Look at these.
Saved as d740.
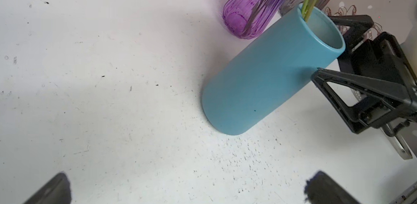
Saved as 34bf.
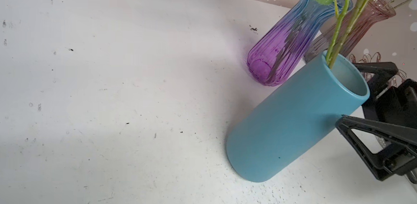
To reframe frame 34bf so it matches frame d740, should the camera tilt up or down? Down.
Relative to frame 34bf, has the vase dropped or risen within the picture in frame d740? Risen.
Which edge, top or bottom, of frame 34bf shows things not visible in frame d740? Top.
